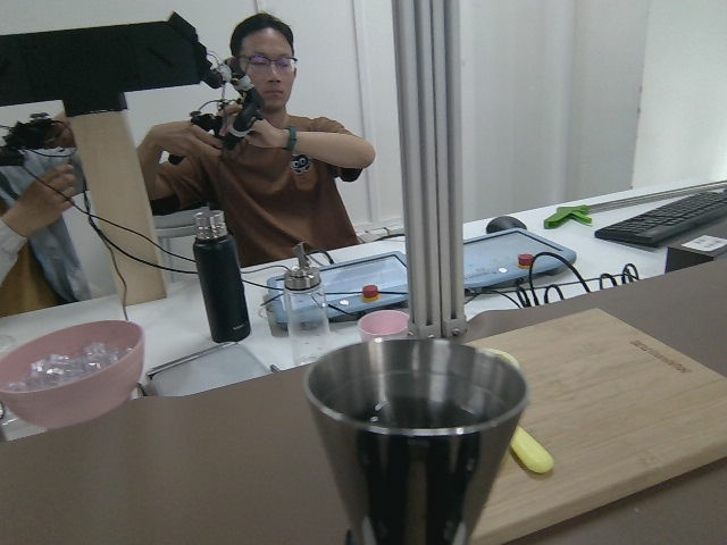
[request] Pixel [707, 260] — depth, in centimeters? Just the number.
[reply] 73.8
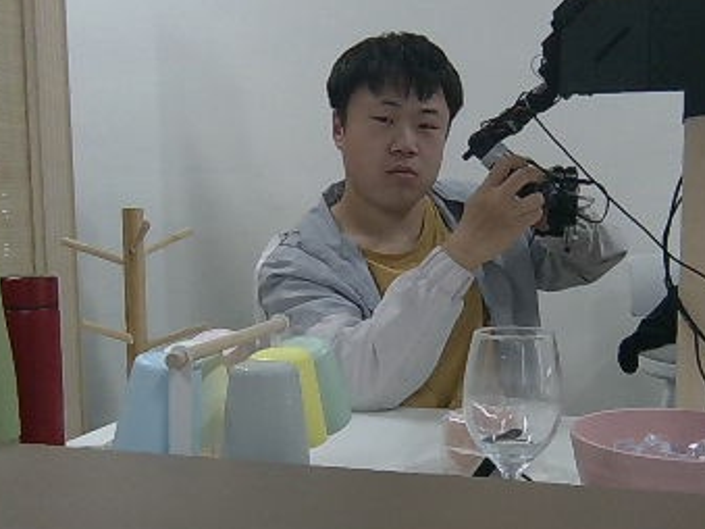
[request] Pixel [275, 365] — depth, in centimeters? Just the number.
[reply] 78.6
